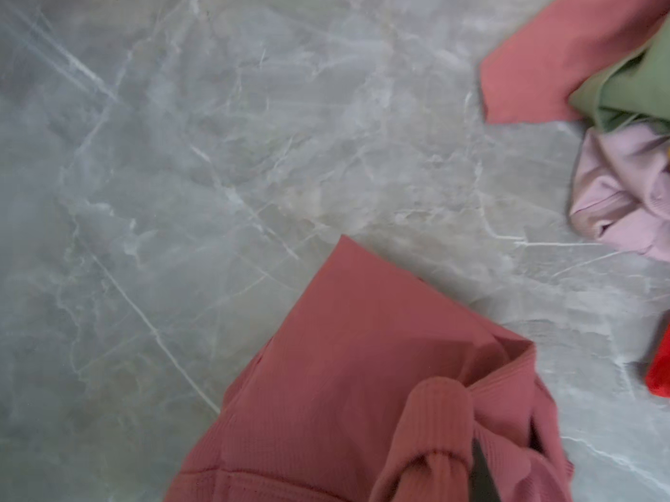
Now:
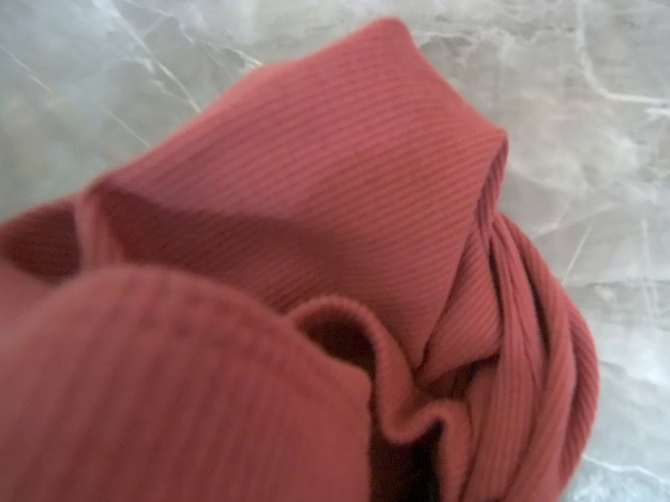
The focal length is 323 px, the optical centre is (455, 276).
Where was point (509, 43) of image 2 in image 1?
[449, 214]
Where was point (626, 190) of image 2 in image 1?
[509, 279]
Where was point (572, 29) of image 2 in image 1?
[478, 207]
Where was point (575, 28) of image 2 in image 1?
[479, 207]
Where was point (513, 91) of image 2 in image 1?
[453, 235]
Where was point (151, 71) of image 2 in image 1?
[262, 230]
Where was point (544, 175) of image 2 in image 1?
[470, 274]
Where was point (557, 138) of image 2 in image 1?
[475, 256]
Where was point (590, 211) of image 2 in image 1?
[493, 290]
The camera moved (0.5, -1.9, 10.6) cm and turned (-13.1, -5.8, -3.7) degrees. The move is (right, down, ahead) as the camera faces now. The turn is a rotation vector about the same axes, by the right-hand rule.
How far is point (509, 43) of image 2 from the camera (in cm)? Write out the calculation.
Same point in image 1: (449, 214)
Lens distortion: small, but non-square pixels can throw off triangulation
Depth ≈ 11.0 cm
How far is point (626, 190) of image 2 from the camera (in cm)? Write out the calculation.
Same point in image 1: (509, 279)
Lens distortion: small
With the camera's turn undone = (509, 279) rotated by (13.1, 5.8, 3.7) degrees = (547, 208)
Shift in x = 547 - 626 = -79 px
Pixels from centre = 547 - 455 = 92 px
Depth = (focal length * move right - pixels from centre * move ahead) / shift = (323 * 0.5 - 92 * 10.6) / (-79) = (161.5 - 975.2) / (-79) = -813.7 / (-79) = 10.3 cm
